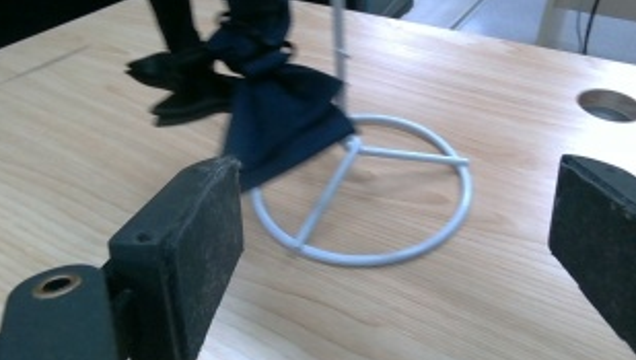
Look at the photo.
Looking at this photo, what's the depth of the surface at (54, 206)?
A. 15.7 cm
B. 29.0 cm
B
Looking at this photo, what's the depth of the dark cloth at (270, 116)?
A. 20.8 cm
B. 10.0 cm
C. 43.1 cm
A
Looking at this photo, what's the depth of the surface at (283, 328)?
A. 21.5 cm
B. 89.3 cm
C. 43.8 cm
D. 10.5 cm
A
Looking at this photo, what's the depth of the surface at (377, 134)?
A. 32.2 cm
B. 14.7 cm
A
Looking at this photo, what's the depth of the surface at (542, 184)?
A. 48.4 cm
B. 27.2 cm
B
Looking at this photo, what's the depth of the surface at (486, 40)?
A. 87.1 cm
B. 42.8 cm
B
